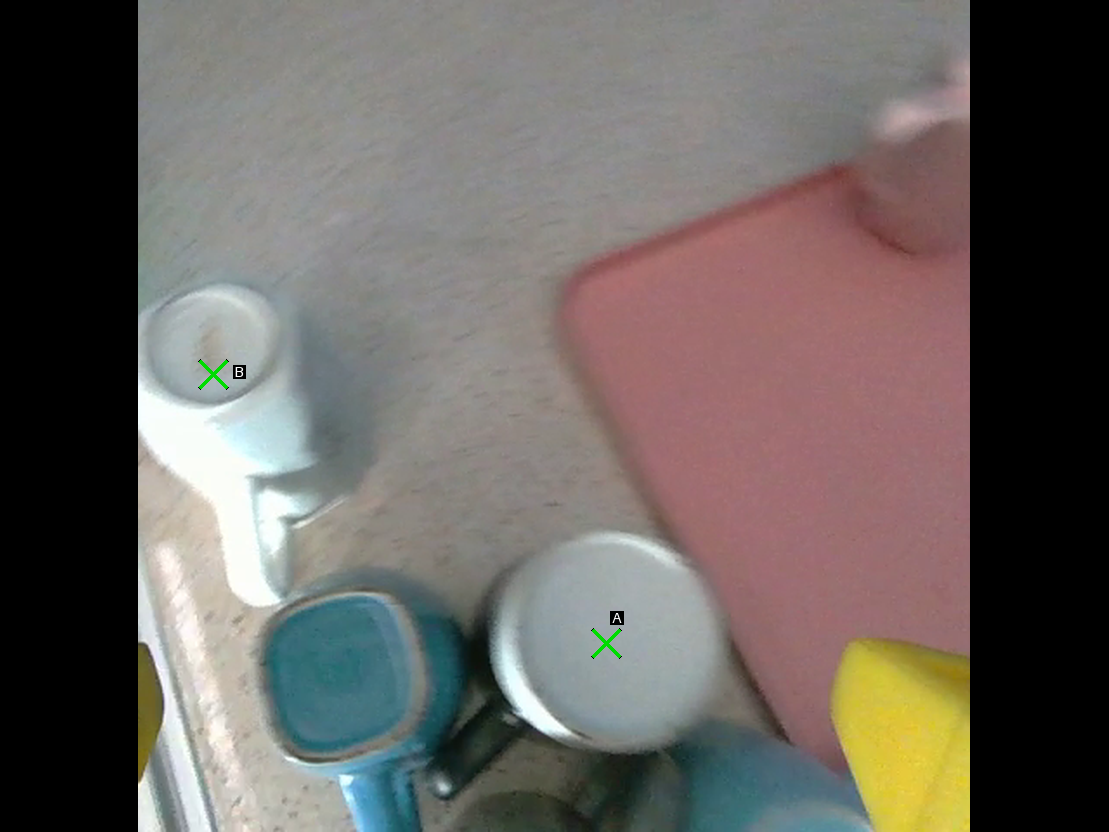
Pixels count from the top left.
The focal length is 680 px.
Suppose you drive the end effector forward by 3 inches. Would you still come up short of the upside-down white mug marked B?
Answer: yes
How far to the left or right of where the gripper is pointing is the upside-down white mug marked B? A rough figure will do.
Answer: Something like 4 inches to the left.
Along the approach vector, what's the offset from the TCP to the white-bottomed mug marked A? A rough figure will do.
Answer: Estimated 4 inches.
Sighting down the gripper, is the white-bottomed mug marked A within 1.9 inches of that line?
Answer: no
